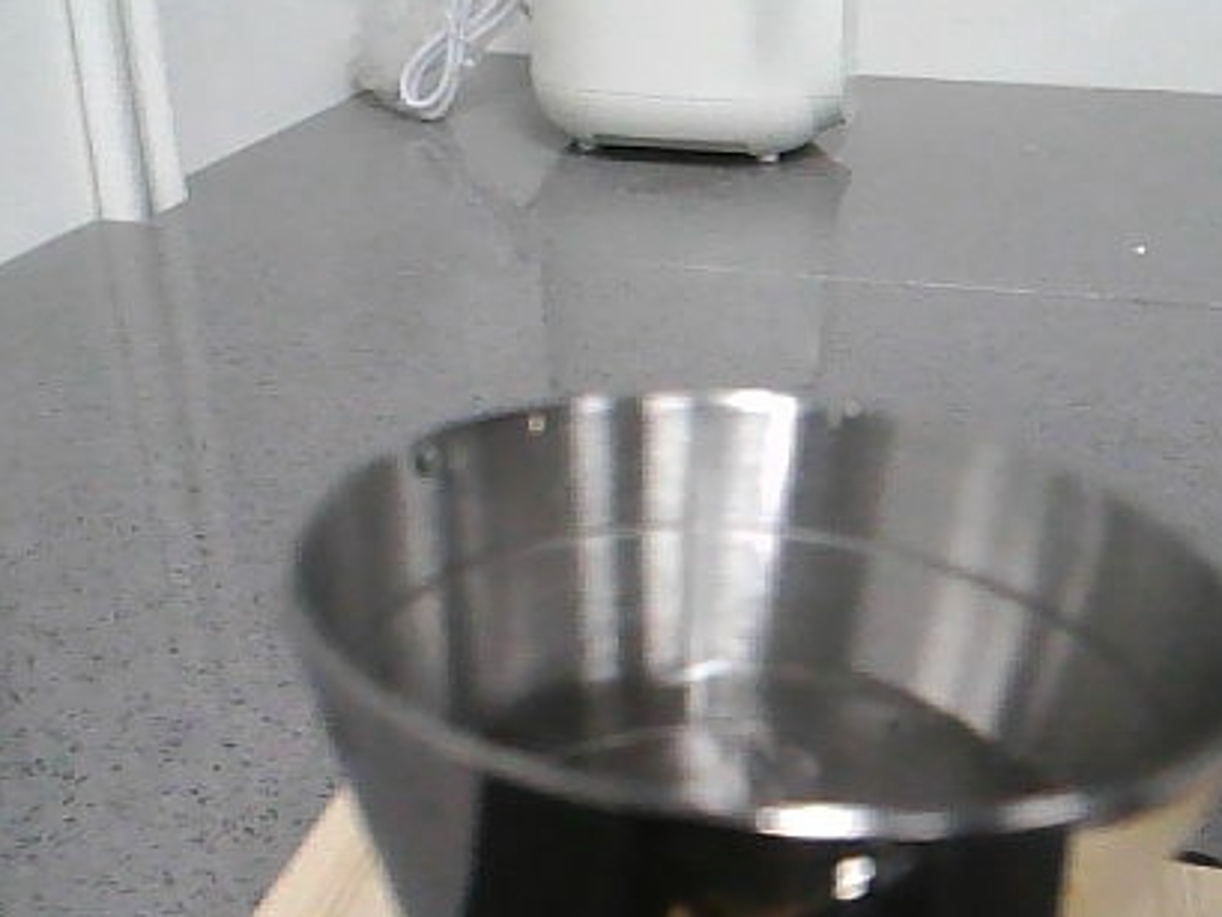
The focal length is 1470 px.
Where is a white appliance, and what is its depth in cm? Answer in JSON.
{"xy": [691, 16], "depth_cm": 89.7}
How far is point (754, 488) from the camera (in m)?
0.090
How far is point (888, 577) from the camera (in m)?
0.091
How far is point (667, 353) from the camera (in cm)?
63.3
